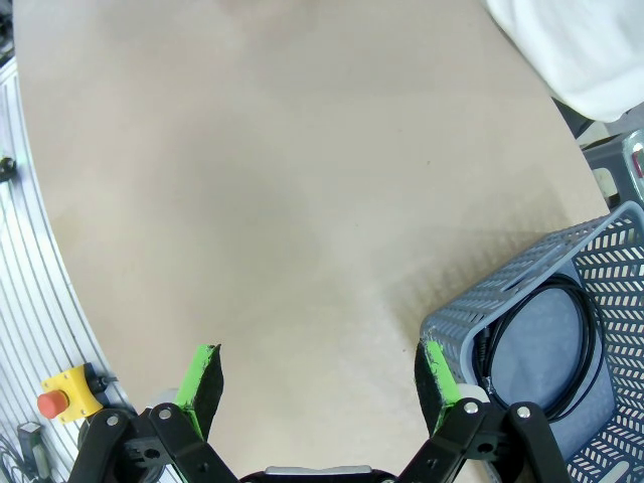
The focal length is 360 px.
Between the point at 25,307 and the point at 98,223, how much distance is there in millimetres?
315

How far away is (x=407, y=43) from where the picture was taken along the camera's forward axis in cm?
36.0

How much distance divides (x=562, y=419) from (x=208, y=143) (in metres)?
0.512

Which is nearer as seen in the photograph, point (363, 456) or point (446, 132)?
point (363, 456)

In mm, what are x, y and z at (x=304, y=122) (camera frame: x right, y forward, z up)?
(-18, 350, 128)

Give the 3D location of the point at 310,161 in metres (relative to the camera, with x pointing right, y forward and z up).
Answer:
(-0.012, 0.348, 0.086)

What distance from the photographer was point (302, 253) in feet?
1.124

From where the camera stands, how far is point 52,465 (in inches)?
17.68

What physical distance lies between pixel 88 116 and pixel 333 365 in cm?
38.9

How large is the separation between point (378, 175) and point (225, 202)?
151mm

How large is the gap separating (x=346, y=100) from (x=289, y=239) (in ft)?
0.510

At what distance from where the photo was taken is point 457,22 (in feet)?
1.199

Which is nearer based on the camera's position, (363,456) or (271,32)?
(363,456)

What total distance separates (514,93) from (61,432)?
2.779 ft

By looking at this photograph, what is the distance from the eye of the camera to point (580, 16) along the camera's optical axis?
26.4 cm

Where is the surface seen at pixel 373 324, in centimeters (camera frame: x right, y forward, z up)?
(4.9, 34.1, -7.2)

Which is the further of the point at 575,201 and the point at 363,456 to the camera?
the point at 575,201

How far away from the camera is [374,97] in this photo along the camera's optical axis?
1.163 ft

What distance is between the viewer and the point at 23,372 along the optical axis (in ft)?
1.490

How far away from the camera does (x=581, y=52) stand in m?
0.292

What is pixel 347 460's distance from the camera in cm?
33.2
